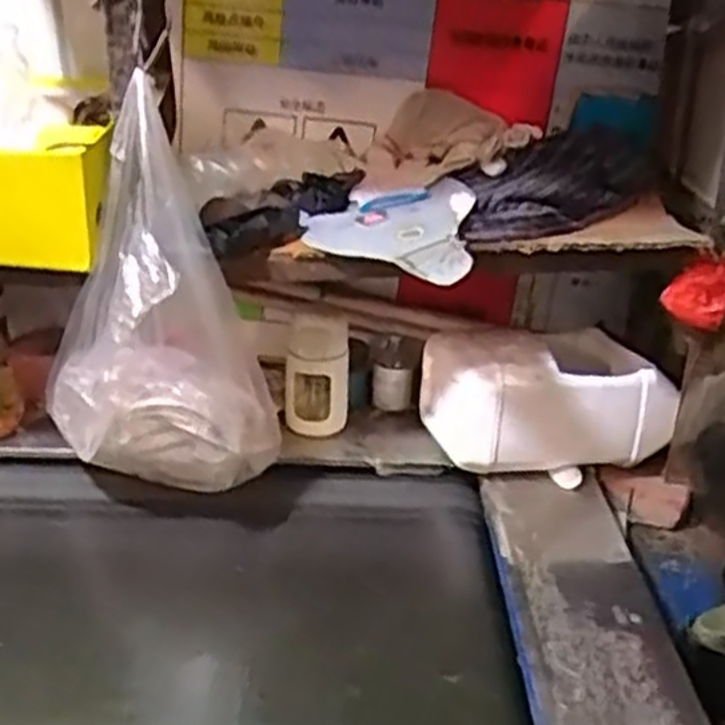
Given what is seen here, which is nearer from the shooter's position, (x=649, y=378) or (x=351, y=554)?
(x=351, y=554)

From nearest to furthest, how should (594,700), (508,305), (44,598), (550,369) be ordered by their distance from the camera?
(594,700)
(44,598)
(550,369)
(508,305)

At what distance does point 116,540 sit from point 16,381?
0.972 ft

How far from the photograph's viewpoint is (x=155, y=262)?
858 mm

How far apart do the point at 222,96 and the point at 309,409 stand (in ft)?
1.261

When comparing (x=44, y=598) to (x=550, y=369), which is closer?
(x=44, y=598)

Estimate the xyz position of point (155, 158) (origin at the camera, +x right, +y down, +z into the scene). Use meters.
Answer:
(-0.193, -0.191, 0.883)

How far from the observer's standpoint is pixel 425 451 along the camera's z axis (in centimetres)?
113.8

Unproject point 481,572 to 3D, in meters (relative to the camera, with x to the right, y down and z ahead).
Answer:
(0.120, 0.212, 0.966)

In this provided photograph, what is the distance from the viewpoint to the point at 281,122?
112.7 centimetres

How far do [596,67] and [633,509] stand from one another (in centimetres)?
52.5

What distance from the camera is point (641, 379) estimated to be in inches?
42.78

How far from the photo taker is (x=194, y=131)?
111.4 cm

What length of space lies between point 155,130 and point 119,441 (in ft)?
0.999

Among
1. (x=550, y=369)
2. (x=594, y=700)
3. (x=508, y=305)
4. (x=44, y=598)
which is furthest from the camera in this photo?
(x=508, y=305)

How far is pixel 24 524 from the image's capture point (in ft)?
3.326

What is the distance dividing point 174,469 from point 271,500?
12.1 cm

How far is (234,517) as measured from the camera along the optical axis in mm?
1021

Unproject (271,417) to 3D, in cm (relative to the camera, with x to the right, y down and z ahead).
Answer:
(-9.7, 5.9, 101.4)

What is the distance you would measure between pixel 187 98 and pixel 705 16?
56.7 centimetres

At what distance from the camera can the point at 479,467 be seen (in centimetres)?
107.6

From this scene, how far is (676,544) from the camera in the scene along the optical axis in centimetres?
109.6
